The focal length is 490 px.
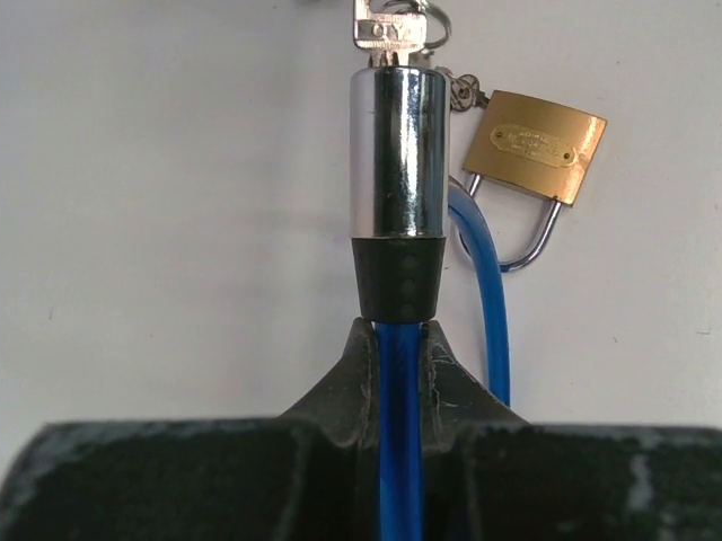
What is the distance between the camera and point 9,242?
1.516 feet

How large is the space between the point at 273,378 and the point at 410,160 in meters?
0.260

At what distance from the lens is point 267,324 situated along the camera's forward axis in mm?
344

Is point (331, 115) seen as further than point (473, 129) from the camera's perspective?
Yes

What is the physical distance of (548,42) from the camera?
27.7cm

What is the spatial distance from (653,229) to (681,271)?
2.6 cm

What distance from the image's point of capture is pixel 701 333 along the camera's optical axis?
0.233 m

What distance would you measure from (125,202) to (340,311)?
0.211 m

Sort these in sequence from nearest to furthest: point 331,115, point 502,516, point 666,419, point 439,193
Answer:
point 502,516 < point 439,193 < point 666,419 < point 331,115

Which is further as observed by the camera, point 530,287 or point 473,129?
point 473,129

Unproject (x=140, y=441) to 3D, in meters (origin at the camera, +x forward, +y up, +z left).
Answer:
(0.035, -0.012, 0.015)

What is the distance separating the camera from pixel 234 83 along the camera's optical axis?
1.222 feet

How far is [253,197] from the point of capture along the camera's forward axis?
357 millimetres

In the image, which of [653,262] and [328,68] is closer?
[653,262]

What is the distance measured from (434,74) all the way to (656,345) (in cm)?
21.1

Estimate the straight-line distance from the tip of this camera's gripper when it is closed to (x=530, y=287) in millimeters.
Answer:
148

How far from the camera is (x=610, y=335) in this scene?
251 millimetres

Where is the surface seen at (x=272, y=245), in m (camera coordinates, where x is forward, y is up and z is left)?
(0.347, 0.018, 0.061)

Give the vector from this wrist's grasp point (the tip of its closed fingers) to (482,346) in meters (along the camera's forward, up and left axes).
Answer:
(0.132, -0.027, -0.058)

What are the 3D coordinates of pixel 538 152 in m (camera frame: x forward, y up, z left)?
(0.259, 0.065, -0.098)

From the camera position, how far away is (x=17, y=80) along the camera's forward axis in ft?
1.565

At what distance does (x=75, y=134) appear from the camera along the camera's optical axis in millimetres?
439

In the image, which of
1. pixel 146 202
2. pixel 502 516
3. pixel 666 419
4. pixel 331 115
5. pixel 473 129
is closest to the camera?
pixel 502 516

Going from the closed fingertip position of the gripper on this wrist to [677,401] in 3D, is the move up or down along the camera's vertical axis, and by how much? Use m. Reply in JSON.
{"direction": "down", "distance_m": 0.050}

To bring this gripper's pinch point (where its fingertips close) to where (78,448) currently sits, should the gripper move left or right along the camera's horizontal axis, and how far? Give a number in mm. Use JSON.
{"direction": "left", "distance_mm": 33}

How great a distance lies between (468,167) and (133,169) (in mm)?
277

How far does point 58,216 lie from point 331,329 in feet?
0.914
